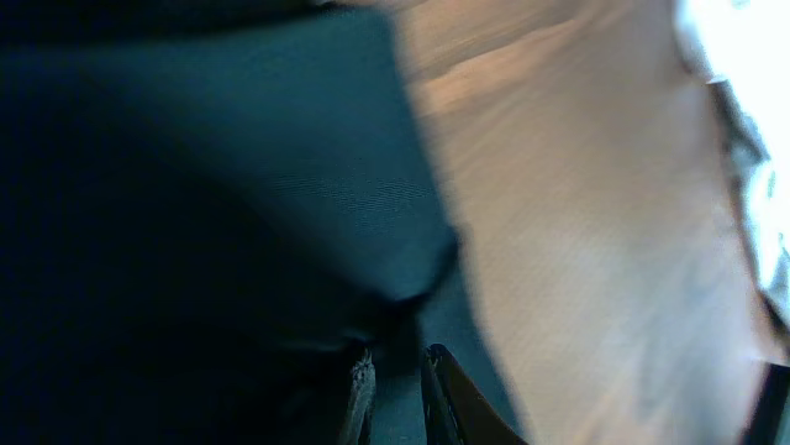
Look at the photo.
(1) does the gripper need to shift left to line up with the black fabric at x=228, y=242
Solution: Yes
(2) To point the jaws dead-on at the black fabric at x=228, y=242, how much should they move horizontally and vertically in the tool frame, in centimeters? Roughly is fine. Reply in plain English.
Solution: The alignment correction needed for the black fabric at x=228, y=242 in the gripper's frame is 4 cm to the left and 2 cm up.
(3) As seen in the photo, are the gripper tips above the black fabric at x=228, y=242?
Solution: No.
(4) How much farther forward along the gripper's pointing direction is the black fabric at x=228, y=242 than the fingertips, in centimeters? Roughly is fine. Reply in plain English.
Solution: The remaining forward travel before the fingers are even with the black fabric at x=228, y=242 is 2 cm.
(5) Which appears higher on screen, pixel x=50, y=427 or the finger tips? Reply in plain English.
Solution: In the picture, the finger tips appear higher than pixel x=50, y=427.
